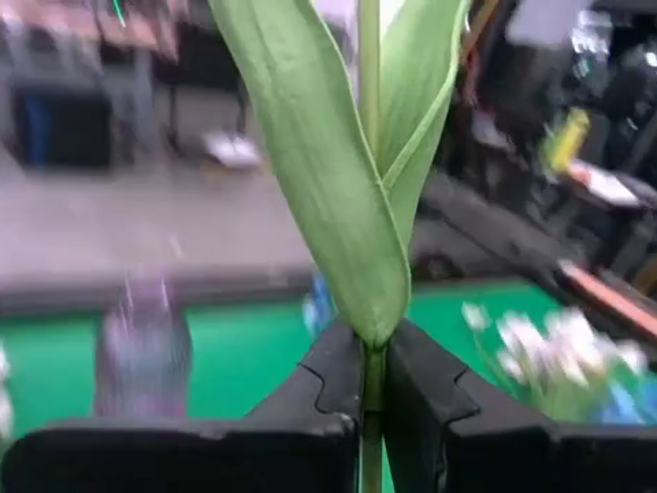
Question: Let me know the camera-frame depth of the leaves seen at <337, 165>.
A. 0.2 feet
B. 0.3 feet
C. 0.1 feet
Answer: B

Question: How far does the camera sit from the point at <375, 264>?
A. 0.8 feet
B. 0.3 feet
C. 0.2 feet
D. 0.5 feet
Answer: B

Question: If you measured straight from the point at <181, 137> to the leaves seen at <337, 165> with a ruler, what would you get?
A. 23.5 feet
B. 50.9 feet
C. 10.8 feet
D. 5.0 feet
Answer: C

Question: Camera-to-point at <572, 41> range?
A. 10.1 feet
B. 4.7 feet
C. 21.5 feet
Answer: A

